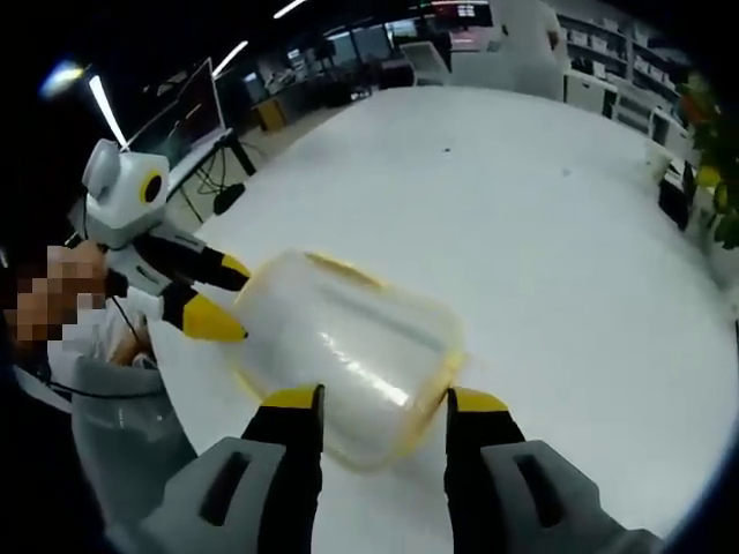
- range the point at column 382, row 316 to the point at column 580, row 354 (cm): 18
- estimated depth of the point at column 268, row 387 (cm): 20
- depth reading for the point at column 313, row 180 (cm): 42
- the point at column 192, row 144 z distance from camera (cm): 58
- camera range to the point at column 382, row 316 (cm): 21
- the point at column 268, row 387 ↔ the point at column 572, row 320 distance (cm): 29
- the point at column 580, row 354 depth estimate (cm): 15
